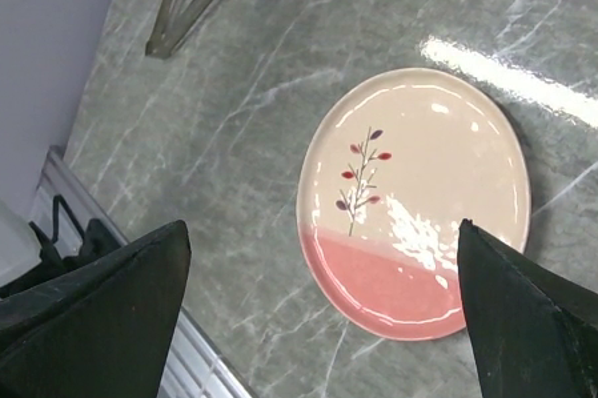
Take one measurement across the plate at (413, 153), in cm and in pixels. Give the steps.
Physical span ≈ 20.8 cm
Edge pixels: (333, 303), (488, 98)
Span in pixels = sqrt((488 - 333)^2 + (303 - 98)^2) = 257 px
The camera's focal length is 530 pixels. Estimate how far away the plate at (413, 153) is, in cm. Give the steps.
Depth = focal length * physical span / span in pixels = 530 * 20.8 / 257 = 42.9 cm
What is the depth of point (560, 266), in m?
0.341
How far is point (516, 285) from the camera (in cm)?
9.8
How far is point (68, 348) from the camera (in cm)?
8.5
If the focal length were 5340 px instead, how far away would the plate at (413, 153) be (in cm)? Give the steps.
Depth = focal length * physical span / span in pixels = 5340 * 20.8 / 257 = 432.2 cm
